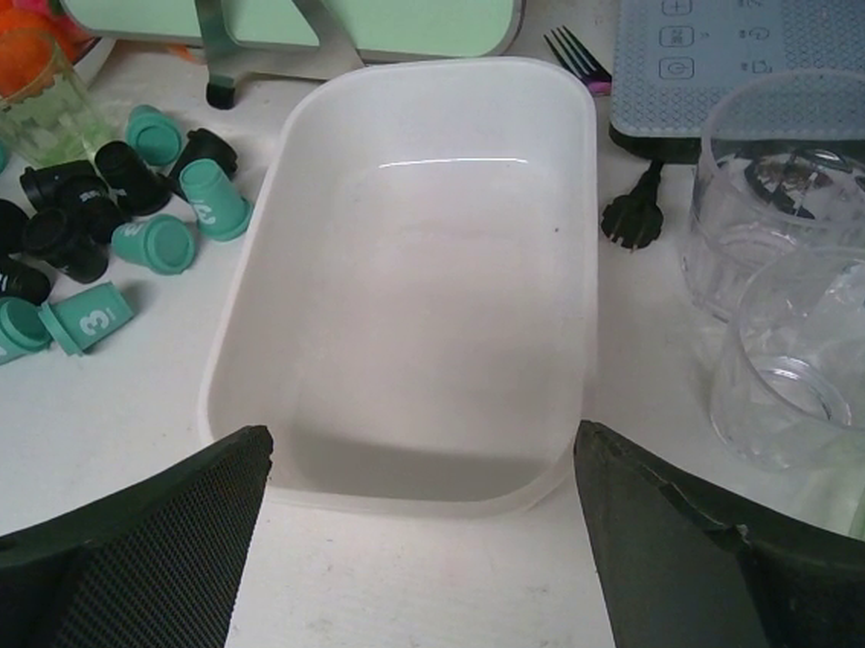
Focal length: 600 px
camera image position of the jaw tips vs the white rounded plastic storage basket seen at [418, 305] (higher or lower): lower
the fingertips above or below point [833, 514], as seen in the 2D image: above
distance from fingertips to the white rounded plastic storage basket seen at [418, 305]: 18.8 cm
